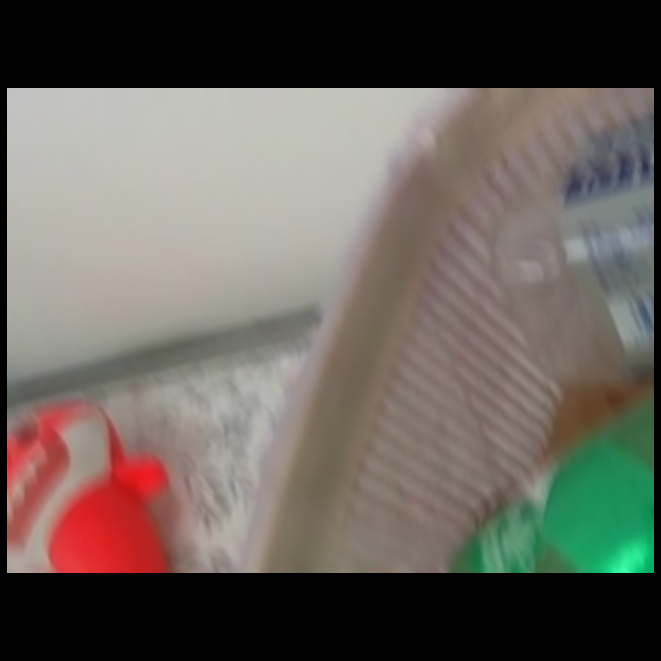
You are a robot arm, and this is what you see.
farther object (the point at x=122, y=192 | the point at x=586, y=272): the point at x=122, y=192
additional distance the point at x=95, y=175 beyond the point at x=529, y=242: 41.4 cm
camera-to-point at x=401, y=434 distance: 24.4 cm
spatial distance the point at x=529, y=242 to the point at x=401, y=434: 6.3 cm
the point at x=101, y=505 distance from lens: 64.8 cm
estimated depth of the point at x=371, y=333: 23.7 cm
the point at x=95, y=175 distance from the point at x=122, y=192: 2.2 cm
